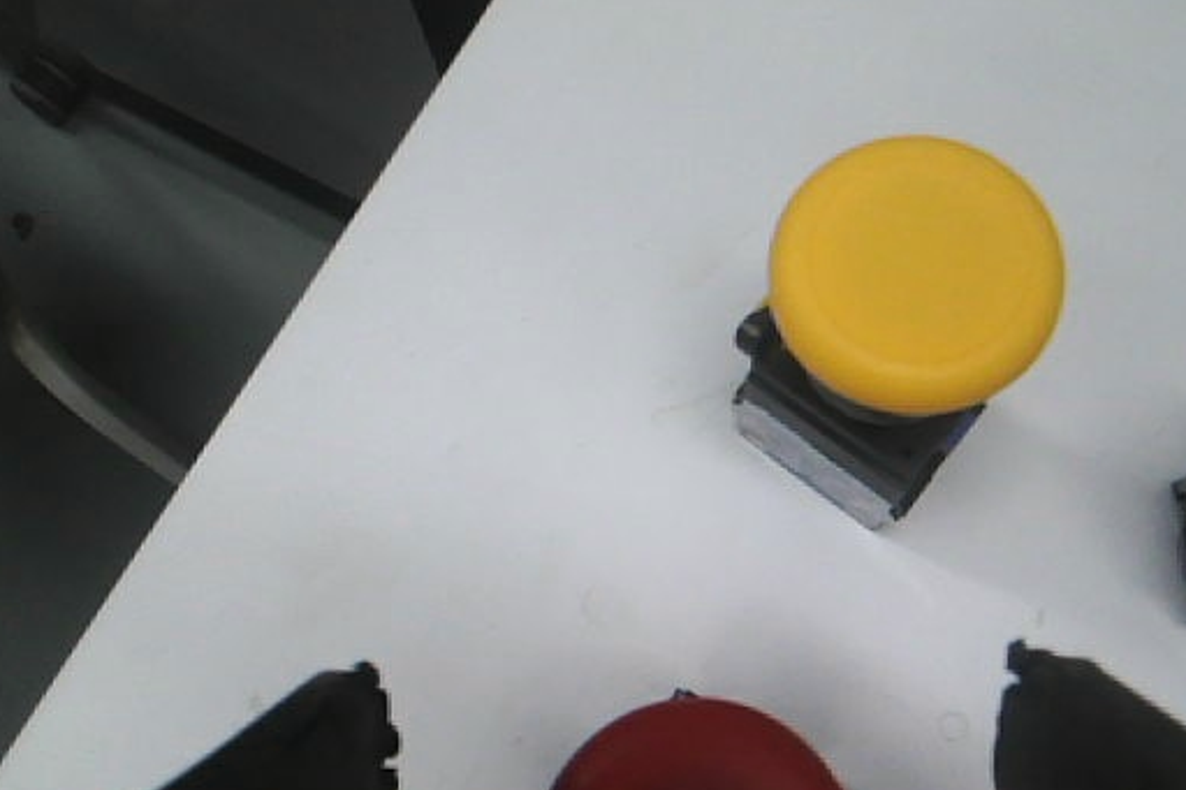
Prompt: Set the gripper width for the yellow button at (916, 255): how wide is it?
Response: Somewhere near 0.037m.

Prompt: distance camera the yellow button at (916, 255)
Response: 0.148m from the camera.

